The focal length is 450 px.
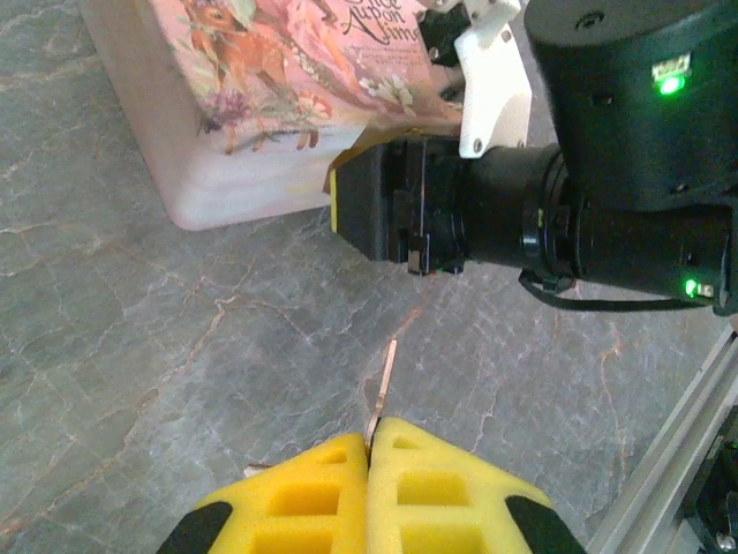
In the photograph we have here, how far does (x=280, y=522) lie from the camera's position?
0.061 meters

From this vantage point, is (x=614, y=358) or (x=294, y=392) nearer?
(x=294, y=392)

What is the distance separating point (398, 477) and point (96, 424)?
0.575 feet

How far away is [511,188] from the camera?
19.0 cm

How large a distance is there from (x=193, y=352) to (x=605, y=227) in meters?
0.193

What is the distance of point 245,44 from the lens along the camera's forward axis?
214 mm

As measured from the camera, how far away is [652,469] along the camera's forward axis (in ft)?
1.223

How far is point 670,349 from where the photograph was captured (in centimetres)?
47.0

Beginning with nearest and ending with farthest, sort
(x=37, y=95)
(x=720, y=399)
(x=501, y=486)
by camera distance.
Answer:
(x=501, y=486) → (x=37, y=95) → (x=720, y=399)

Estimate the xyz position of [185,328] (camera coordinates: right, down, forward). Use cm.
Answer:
(-9.0, 2.5, 22.9)

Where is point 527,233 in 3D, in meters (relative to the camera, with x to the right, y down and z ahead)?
(0.067, -0.018, 0.184)

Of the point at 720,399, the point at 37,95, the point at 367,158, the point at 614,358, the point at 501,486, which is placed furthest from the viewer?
the point at 720,399

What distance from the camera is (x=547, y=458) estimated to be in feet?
1.040

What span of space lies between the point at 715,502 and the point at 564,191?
14.46 inches

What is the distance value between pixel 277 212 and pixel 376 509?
0.767 ft

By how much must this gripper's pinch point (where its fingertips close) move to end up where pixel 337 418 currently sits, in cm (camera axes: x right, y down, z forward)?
(-1.6, 4.3, 15.7)

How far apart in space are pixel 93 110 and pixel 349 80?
0.480 feet

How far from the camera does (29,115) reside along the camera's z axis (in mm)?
235

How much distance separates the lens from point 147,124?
0.234 metres

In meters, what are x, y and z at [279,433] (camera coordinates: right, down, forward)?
(-0.043, 0.079, 0.231)

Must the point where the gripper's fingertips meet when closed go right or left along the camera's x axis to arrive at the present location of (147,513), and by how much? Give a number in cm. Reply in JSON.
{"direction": "left", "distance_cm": 9.2}

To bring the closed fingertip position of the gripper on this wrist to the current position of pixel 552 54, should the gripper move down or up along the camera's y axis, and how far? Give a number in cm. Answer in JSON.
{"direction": "up", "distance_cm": 9.6}

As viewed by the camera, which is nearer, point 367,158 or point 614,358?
point 367,158

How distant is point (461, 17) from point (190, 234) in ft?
0.574

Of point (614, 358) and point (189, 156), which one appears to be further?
point (614, 358)

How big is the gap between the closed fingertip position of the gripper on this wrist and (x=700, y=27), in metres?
0.123

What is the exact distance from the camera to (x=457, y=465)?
0.072 m
